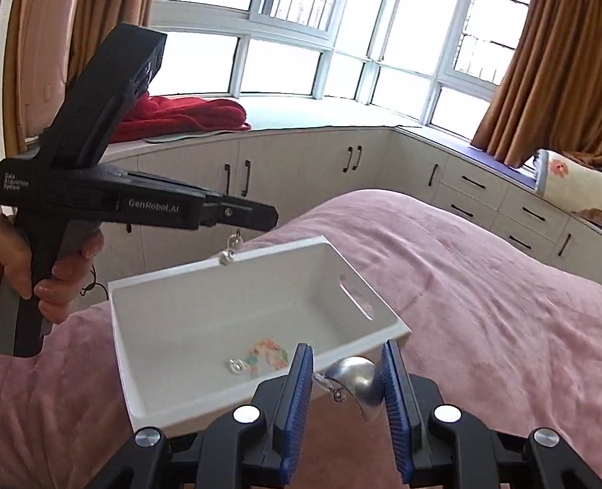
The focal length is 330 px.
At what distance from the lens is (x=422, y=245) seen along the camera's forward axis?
0.651 m

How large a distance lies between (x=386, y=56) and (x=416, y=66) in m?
0.267

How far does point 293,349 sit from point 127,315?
213 millimetres

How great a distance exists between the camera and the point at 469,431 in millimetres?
62

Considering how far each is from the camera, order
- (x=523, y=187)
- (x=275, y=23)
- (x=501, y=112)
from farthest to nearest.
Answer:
(x=501, y=112)
(x=275, y=23)
(x=523, y=187)

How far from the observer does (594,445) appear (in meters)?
0.246

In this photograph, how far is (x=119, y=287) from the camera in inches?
12.72

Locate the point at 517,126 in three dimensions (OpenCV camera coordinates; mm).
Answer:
(1239, -726, 1547)

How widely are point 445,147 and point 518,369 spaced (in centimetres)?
142.4

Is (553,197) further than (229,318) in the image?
Yes

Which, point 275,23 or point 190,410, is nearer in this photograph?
point 190,410

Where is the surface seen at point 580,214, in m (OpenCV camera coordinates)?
(1.312, -0.173, 1.149)

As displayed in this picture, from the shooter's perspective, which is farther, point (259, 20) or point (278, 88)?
point (278, 88)

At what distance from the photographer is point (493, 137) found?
1728 mm

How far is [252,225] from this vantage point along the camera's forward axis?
8.34 inches

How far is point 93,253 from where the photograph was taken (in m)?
0.170

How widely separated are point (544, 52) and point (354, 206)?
1.774 meters

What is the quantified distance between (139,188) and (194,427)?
202mm

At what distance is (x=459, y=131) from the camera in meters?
2.034

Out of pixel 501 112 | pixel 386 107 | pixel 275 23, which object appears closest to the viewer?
pixel 275 23

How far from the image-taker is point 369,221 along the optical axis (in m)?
0.707

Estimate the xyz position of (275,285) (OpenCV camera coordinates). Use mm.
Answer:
(-34, 55, 444)
